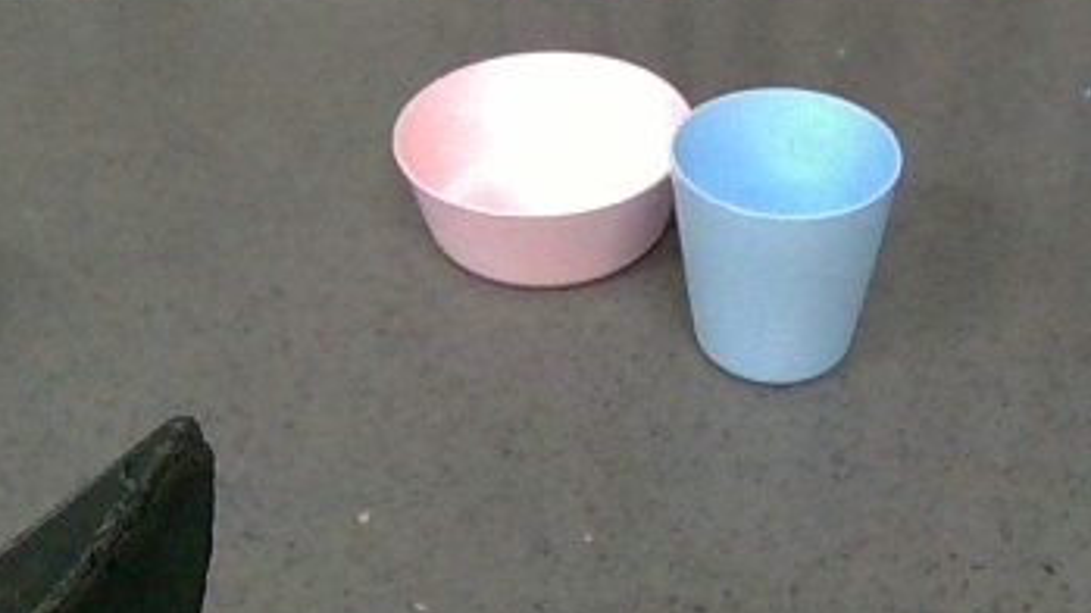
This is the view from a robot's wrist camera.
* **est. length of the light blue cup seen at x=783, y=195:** 10.3 cm
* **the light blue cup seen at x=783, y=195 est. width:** 6.8 cm
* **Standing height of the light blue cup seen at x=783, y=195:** 8.1 cm
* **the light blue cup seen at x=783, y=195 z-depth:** 45.9 cm
